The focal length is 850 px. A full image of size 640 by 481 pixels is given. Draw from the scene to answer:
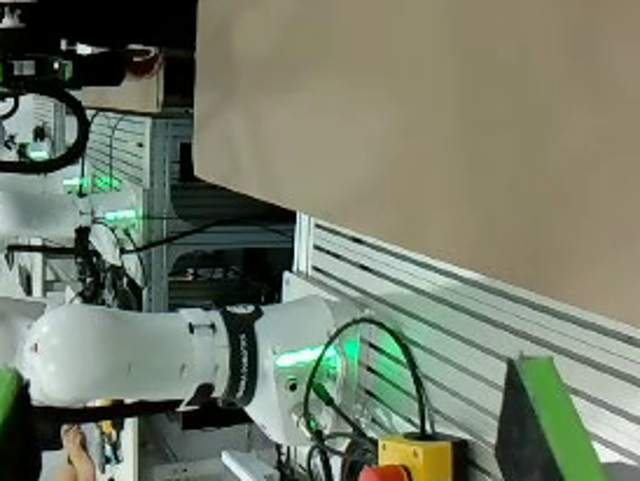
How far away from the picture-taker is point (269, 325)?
1.061 metres

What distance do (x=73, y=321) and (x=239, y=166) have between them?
273 millimetres

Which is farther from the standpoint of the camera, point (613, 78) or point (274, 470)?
point (274, 470)

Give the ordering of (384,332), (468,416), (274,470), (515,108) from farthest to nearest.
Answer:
(274,470), (384,332), (468,416), (515,108)

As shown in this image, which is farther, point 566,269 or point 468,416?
point 468,416

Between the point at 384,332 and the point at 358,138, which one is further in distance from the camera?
the point at 384,332

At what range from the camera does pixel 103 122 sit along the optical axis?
103.79 inches

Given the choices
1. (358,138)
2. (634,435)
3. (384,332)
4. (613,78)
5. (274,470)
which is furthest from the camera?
(274,470)

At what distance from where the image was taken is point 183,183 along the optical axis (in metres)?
2.251

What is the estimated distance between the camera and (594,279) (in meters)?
0.482

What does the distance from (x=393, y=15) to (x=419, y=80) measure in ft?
0.229

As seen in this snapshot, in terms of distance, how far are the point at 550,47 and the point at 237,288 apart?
200.6 cm

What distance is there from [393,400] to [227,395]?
21.1 centimetres

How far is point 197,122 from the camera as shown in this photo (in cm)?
117.7

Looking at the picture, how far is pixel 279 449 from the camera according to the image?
47.80 inches

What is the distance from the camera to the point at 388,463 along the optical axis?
33.31 inches

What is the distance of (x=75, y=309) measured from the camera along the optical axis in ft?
3.124

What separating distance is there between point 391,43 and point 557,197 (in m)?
0.242

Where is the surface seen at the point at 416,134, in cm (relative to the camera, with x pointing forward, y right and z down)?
(65.5, 7.6, -8.2)

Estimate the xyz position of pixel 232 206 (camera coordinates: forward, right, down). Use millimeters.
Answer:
(2354, -244, -94)

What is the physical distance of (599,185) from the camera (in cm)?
47.5

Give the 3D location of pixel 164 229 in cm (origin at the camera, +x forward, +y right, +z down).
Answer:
(212.7, -39.3, -2.4)

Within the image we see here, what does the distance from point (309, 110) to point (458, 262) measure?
293 mm
